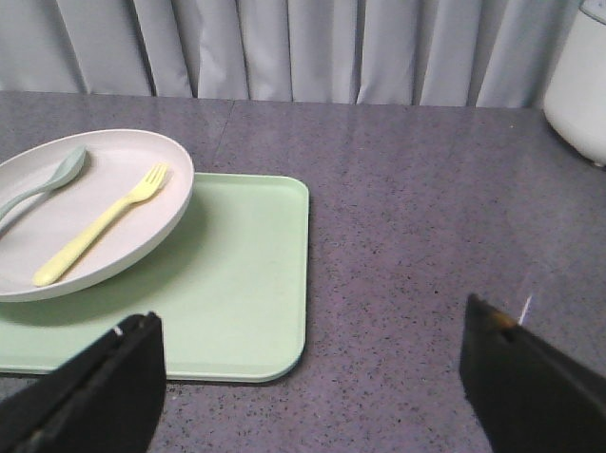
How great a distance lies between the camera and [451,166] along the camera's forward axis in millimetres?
580

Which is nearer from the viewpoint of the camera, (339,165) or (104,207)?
(104,207)

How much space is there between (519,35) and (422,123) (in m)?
0.176

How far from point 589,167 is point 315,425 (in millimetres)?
487

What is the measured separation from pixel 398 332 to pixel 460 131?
0.387 m

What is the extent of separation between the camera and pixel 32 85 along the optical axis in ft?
2.408

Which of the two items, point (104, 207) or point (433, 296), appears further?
point (104, 207)

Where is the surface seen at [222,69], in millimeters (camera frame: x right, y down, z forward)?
(-122, -237, 704)

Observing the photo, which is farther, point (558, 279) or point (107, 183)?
point (107, 183)

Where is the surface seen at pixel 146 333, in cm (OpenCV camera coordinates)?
(-3.5, 2.4, 10.5)

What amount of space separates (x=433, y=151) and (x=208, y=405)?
43.2cm

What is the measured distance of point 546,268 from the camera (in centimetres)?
43.7

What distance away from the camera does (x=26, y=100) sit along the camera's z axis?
0.699 meters

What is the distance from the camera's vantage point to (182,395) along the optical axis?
0.325 m

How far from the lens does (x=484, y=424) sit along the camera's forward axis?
106mm

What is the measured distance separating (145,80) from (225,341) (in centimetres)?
51.5

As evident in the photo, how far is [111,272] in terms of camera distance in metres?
0.372

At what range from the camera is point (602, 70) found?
53.2 centimetres

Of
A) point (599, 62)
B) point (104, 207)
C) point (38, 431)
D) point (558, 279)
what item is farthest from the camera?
point (599, 62)

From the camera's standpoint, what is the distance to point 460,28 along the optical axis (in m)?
0.645

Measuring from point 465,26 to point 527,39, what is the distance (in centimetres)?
9.3

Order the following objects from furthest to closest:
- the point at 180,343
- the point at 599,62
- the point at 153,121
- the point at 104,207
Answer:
the point at 153,121
the point at 599,62
the point at 104,207
the point at 180,343

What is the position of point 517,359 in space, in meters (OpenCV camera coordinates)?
(0.040, 0.025, 0.089)
